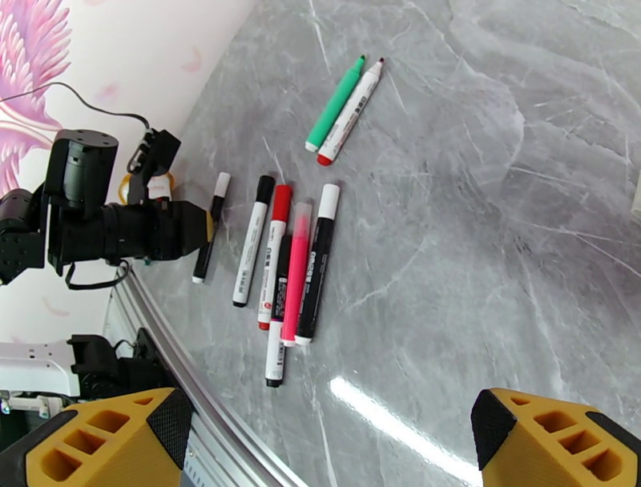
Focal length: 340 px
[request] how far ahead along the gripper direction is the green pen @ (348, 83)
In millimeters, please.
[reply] 306 mm
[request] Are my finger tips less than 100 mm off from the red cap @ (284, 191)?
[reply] Nope
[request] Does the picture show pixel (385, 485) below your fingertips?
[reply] Yep
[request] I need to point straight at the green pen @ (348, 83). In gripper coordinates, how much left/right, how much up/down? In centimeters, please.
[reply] 1.8 cm right; 8.6 cm up
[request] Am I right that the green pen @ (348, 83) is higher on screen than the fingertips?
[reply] Yep
